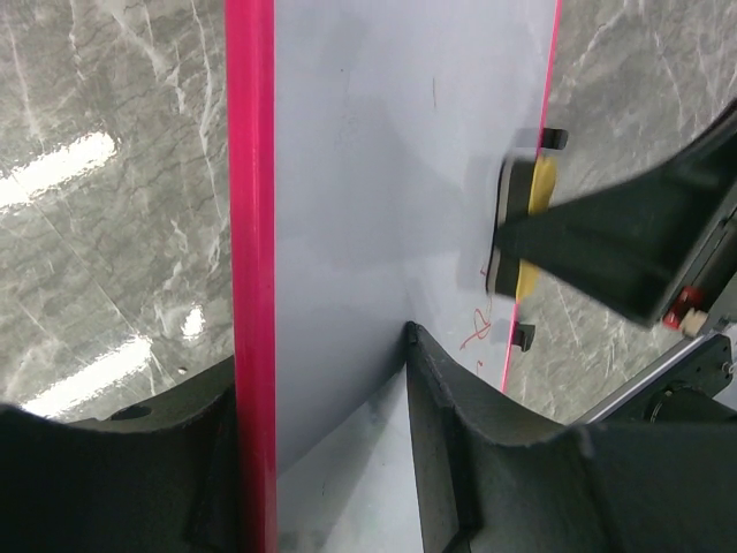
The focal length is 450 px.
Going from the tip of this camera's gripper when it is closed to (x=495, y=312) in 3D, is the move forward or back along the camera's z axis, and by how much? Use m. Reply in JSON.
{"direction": "forward", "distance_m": 0.102}

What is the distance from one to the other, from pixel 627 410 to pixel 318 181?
471 mm

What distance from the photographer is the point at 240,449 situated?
90mm

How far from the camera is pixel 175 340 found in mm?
273

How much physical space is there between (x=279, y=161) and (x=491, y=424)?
0.059 metres

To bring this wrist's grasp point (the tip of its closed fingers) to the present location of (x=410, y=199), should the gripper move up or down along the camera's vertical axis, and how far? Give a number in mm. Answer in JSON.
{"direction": "up", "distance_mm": 42}

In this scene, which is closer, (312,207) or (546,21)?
(312,207)

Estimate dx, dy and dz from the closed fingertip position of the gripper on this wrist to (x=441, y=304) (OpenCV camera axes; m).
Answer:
(0.034, -0.008, 0.023)

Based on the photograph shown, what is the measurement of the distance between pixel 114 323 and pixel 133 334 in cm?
1.2

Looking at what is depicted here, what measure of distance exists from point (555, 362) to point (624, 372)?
0.320 feet

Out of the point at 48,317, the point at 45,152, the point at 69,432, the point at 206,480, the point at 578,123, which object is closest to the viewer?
the point at 69,432

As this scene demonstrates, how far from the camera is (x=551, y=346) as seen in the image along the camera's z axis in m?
0.392

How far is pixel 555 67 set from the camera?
1.041 ft

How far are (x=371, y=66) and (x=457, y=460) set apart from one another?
0.088 m

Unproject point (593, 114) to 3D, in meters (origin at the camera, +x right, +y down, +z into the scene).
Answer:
(0.173, -0.126, 0.341)

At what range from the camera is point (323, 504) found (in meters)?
0.121

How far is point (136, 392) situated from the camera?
273 millimetres

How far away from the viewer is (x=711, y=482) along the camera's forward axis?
0.032 m

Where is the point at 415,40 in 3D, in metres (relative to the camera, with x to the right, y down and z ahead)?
(0.013, -0.066, 0.124)

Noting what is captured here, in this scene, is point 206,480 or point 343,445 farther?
point 343,445

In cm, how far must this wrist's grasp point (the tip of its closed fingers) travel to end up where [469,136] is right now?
8.7

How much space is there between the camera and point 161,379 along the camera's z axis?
27.6 cm

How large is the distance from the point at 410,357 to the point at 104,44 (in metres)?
0.216

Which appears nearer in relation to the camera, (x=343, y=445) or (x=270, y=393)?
(x=270, y=393)

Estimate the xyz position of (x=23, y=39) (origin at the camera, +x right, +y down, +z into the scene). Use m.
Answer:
(-0.160, -0.112, 0.209)

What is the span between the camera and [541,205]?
22.4 centimetres

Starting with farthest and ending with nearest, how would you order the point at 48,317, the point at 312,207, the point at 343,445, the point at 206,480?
the point at 48,317 > the point at 343,445 > the point at 312,207 > the point at 206,480
